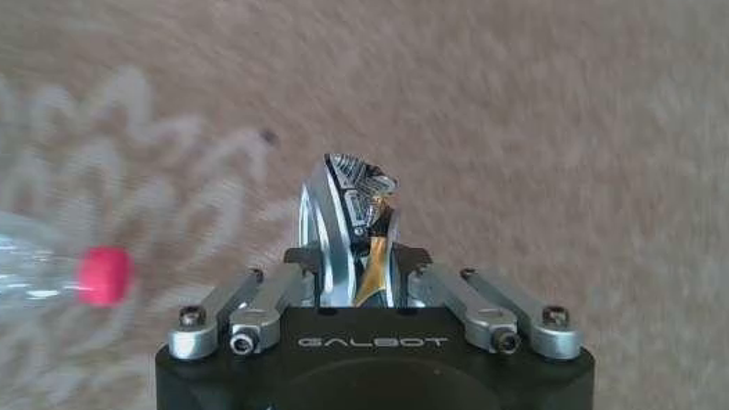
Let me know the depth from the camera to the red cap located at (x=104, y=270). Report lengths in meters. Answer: Estimated at 0.289 m.
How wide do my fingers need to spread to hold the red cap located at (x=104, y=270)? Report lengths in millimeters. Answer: Something like 26 mm.
